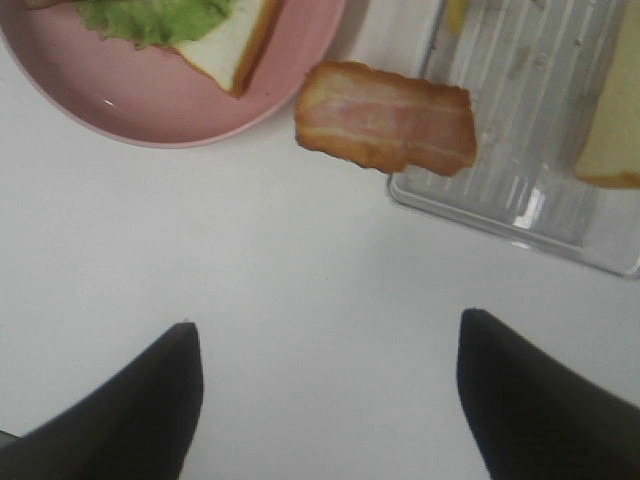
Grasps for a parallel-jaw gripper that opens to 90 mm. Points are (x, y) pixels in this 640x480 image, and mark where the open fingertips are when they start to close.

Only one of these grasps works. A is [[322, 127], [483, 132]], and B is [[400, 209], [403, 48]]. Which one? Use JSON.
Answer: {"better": "B", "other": "finger_hits_object"}

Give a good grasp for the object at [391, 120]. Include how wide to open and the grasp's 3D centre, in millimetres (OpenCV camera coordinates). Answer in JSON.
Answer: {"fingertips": [[393, 196], [396, 58]], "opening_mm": 69, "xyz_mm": [38, -48, 256]}

